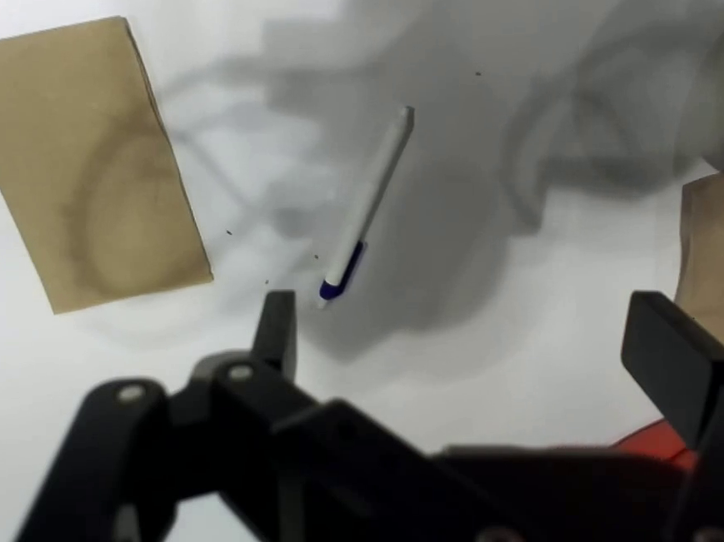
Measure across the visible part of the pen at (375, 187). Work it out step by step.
Actual span ~ 13.8 cm
Edge pixels: (324, 304), (411, 106)
Span in the image = sqrt((411 - 324)**2 + (304 - 106)**2) = 216 px
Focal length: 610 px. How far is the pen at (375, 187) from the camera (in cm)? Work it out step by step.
Distance = focal length * actual span / span in the image = 610 * 13.8 / 216 = 39.0 cm
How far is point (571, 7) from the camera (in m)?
0.34
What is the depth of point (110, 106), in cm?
34.2
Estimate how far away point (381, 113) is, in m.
0.36
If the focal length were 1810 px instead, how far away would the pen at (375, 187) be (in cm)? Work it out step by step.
Distance = focal length * actual span / span in the image = 1810 * 13.8 / 216 = 115.6 cm
